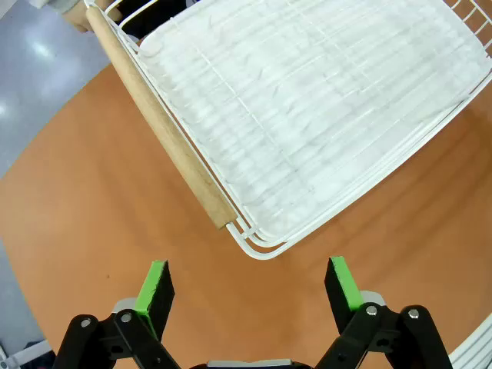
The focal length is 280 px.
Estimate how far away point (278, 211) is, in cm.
28.9
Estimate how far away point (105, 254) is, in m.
0.309
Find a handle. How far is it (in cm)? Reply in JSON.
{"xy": [194, 172], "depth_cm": 16.4}
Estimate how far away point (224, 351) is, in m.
0.283
